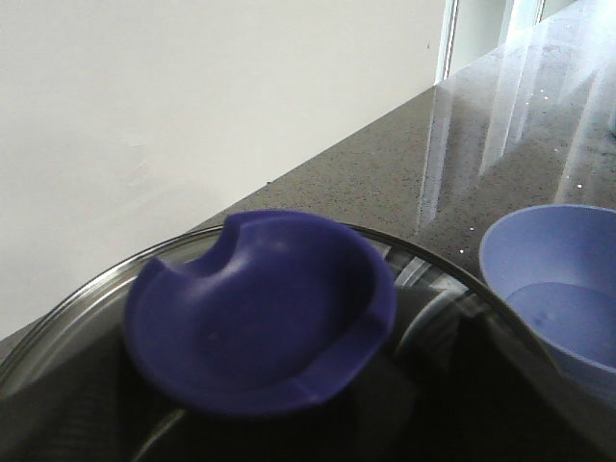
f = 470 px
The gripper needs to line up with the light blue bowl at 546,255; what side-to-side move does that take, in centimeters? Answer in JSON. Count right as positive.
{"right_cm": 18.2}
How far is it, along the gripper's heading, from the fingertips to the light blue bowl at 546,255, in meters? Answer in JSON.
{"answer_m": 0.224}
